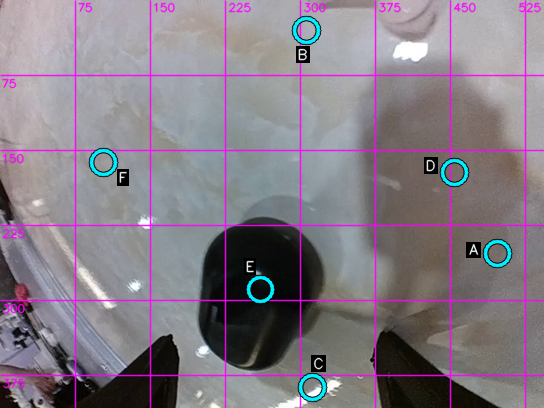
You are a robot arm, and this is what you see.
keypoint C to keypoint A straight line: 11 cm.
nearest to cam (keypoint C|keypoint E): Keypoint E.
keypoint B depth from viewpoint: 7 cm.
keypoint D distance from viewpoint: 7 cm.
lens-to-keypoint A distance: 7 cm.
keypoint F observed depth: 14 cm.
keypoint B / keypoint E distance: 8 cm.
